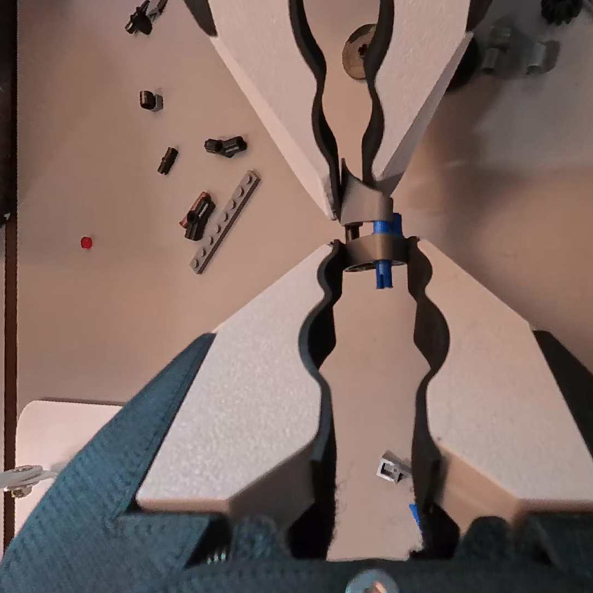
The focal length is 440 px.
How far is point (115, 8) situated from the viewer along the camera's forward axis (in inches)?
12.59

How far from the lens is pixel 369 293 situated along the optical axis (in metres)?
0.192

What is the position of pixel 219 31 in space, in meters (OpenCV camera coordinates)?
(-0.017, -0.063, 0.109)

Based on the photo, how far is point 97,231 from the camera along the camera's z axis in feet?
1.069

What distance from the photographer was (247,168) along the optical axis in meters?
0.241

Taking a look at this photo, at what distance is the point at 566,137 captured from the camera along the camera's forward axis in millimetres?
142

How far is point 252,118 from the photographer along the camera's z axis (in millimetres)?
239

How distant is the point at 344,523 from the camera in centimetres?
19.8

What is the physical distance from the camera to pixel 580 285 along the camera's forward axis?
5.45 inches

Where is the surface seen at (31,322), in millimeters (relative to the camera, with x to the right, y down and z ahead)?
(-191, 19, 376)

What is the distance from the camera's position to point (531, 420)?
6.8 centimetres

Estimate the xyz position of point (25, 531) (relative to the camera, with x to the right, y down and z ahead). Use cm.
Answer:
(-3.5, 3.1, 6.8)
